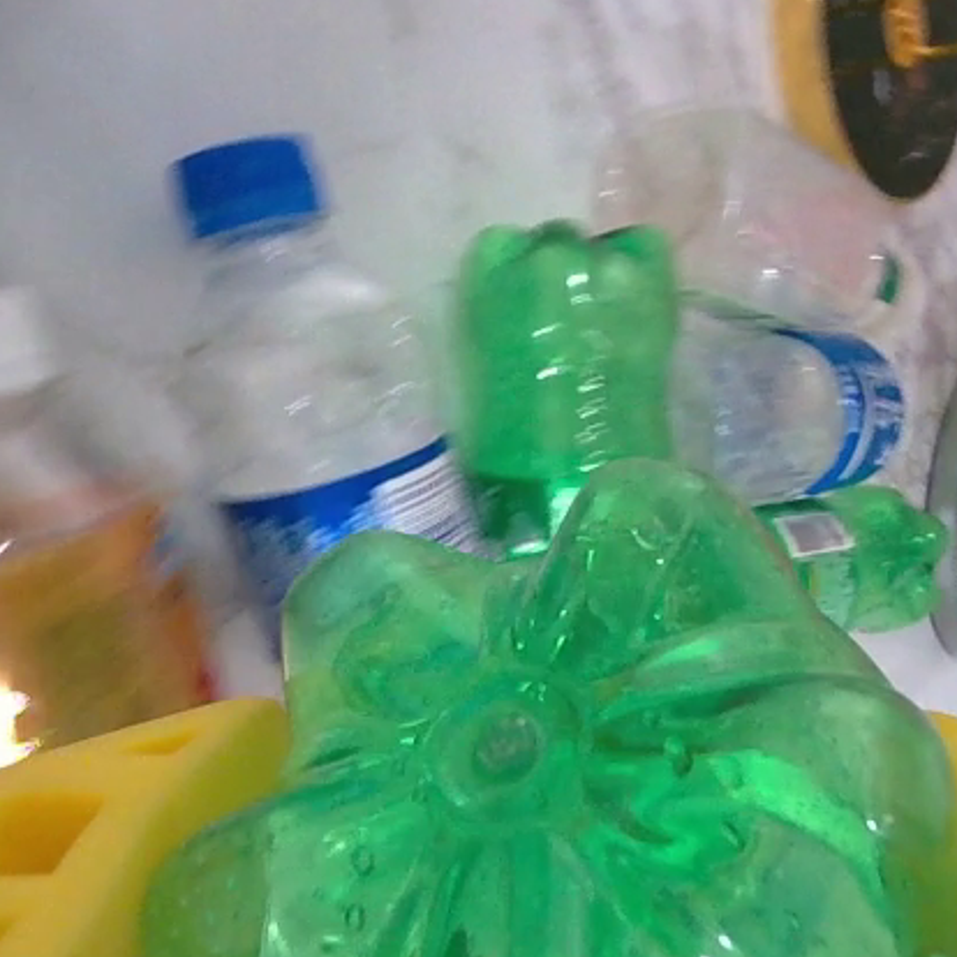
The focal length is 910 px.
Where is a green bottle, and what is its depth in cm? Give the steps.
Position in the image: (567, 315)
Edges: (461, 389), (666, 389)
Span in pixels = 666 - 461 = 205 px
Physical span: about 5.7 cm
Distance = focal length * physical span / span in pixels = 910 * 5.7 / 205 = 25.3 cm
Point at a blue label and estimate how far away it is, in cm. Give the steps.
Position in the image: (414, 495)
Edges: (246, 570), (461, 486)
Span in pixels = sqrt((461 - 246)^2 + (570 - 486)^2) = 231 px
Physical span: about 5.1 cm
Distance = focal length * physical span / span in pixels = 910 * 5.1 / 231 = 20.1 cm
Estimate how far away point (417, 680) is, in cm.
8.2
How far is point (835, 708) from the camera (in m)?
0.07
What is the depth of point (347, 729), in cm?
7.9
